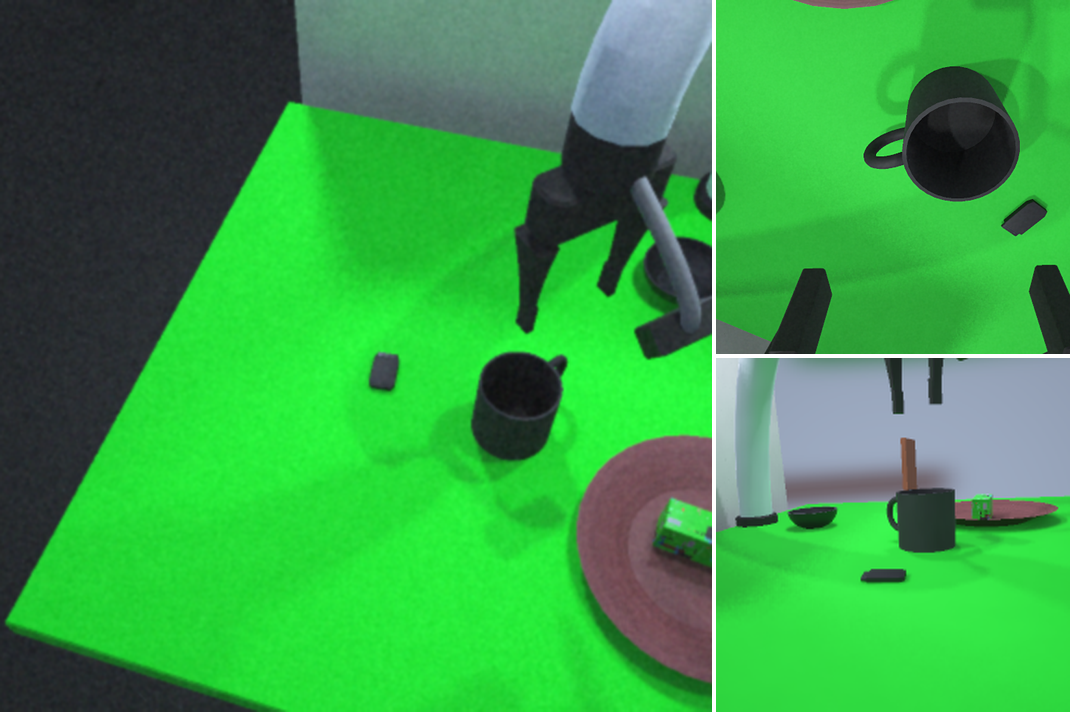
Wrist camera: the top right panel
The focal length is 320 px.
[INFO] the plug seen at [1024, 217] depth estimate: 33.7 cm
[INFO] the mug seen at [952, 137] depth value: 29.6 cm
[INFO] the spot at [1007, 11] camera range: 23.9 cm
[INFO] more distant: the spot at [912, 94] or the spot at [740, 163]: The spot at [740, 163]
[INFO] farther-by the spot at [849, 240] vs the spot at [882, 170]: 5.7 cm
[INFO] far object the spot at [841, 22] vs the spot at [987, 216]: The spot at [987, 216]
